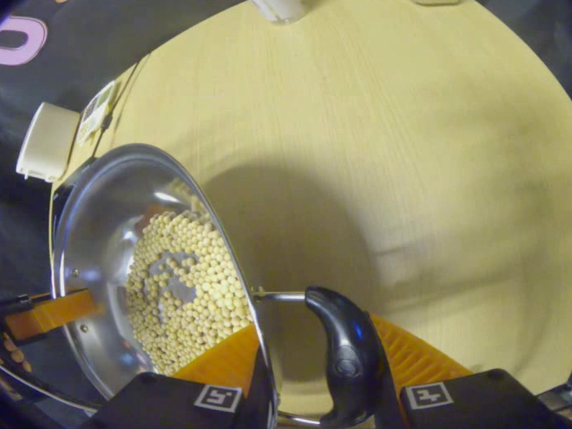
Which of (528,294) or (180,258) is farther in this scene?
(180,258)

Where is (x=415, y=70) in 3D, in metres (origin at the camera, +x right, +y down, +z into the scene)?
(0.097, -0.129, 0.157)

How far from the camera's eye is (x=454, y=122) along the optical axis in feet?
0.464

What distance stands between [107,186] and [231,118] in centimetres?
13.3

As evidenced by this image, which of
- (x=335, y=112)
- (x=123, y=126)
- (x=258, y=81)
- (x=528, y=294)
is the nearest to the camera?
(x=528, y=294)

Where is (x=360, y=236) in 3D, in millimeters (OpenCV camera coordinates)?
(47, 16, 160)

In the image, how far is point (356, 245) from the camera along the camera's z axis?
16.1 cm

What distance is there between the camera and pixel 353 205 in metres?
0.165

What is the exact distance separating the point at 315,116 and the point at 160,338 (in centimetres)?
27.6

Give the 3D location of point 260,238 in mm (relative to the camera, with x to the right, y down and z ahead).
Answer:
(-19, 20, 190)

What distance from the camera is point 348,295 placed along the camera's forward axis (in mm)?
158

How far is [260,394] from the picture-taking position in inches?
2.77

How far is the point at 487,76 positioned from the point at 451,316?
0.204m

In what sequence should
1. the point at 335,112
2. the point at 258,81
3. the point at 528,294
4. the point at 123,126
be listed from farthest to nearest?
the point at 123,126 > the point at 258,81 > the point at 335,112 > the point at 528,294

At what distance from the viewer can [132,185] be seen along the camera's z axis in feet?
0.650

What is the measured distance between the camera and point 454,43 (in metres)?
0.144

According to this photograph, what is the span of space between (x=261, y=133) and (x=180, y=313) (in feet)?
0.636

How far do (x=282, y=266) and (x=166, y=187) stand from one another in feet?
0.385

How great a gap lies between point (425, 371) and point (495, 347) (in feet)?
0.314

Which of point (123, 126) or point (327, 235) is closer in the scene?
point (327, 235)

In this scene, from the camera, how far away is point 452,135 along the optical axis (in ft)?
0.464

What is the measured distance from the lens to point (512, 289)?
111 mm

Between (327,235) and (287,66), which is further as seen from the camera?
(287,66)
